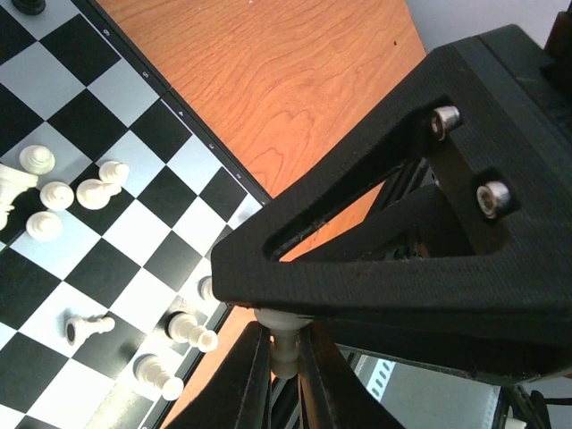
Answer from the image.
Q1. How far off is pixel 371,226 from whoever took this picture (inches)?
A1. about 4.7 inches

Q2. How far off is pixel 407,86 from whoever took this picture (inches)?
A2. about 3.1 inches

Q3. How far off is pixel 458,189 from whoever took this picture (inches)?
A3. about 2.9 inches

